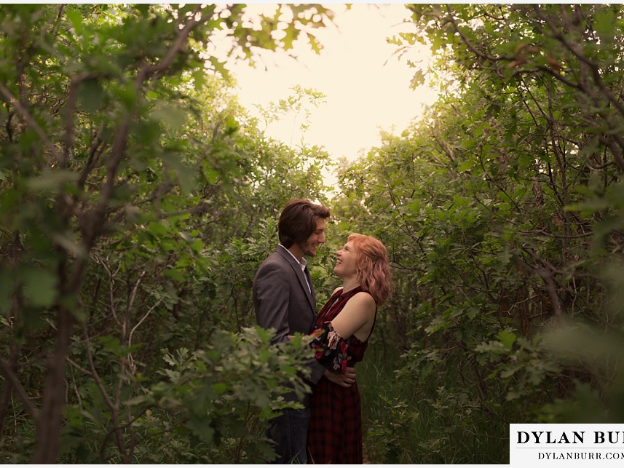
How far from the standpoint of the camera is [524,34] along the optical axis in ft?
10.4

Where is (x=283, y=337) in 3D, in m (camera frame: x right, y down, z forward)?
(-0.15, 0.56, 3.05)

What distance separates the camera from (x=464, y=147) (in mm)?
3895

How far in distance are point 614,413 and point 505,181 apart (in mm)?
2724

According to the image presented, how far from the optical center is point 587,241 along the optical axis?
9.71ft

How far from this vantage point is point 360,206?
23.9 ft

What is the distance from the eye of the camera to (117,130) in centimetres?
182

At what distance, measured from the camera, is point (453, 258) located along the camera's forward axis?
11.4 ft

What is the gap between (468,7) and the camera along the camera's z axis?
3.02m

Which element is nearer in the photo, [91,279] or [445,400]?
[445,400]

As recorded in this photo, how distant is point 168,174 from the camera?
6.34 ft

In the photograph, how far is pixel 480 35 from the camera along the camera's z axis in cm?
314

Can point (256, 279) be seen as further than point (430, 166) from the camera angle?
No

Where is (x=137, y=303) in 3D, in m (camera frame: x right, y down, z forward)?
(-1.81, 0.73, 5.82)

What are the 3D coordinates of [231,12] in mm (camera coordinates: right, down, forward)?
(-301, -832, 2102)

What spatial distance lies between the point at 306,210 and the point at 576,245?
5.26 ft

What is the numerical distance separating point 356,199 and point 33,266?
5.83 m

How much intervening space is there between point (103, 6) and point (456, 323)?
3.29m

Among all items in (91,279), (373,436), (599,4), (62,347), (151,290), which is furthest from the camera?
(91,279)

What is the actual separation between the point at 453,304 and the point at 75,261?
3207 millimetres

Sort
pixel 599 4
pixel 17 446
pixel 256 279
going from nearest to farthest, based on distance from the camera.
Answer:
pixel 17 446
pixel 599 4
pixel 256 279

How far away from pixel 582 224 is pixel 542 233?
2.40ft

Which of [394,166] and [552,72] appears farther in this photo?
[394,166]
